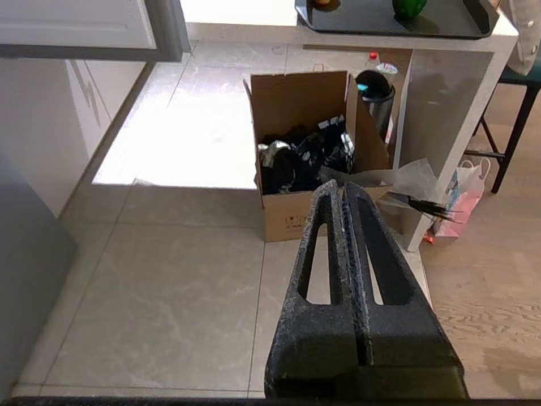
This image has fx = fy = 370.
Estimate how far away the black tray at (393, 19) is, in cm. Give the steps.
Physical size ≈ 38.2 cm
Opposite edges: (303, 19), (497, 19)
Size in pixels = 497 - 303 = 194 px
Distance = focal length × physical size / size in pixels = 370 × 38.2 / 194 = 72.9 cm
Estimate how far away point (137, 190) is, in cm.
152.0
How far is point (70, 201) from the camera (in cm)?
146.9
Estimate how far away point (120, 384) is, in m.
1.063
